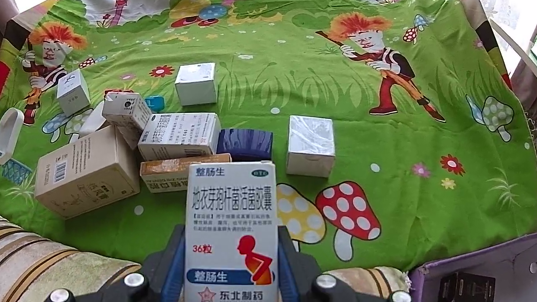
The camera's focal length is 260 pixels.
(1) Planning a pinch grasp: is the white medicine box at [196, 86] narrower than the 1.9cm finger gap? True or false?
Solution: False.
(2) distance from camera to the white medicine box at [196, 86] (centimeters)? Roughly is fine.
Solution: About 28cm.
